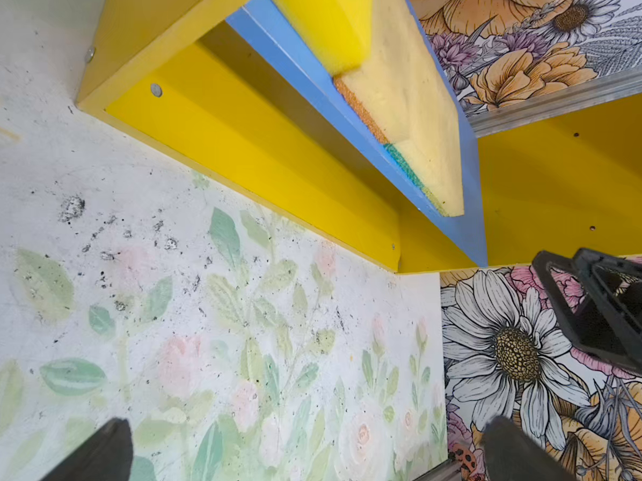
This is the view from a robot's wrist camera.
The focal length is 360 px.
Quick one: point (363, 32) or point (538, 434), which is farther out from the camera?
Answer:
point (538, 434)
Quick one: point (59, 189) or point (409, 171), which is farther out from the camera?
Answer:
point (409, 171)
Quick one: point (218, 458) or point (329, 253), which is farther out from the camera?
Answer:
point (329, 253)
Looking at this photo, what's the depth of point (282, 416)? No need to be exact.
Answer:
approx. 354 millimeters
